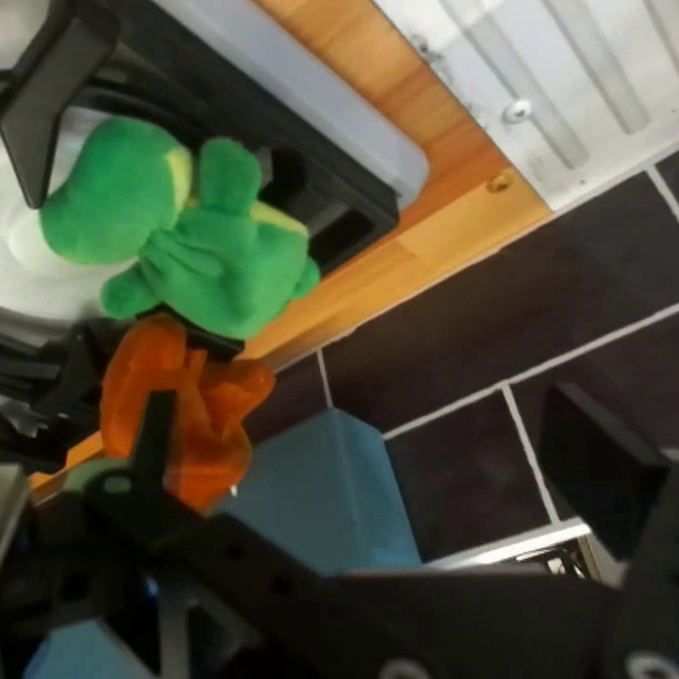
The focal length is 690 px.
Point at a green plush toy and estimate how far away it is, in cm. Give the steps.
Position in the image: (224, 265)
Opposite edges: (44, 205), (306, 251)
Size in pixels = √((306 − 44)² + (251 − 205)²) = 266 px
Real size ≈ 6.0 cm
Depth = focal length × real size / size in pixels = 690 × 6.0 / 266 = 15.6 cm
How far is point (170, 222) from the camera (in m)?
0.150
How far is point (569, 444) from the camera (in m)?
0.141
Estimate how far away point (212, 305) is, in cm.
16.3
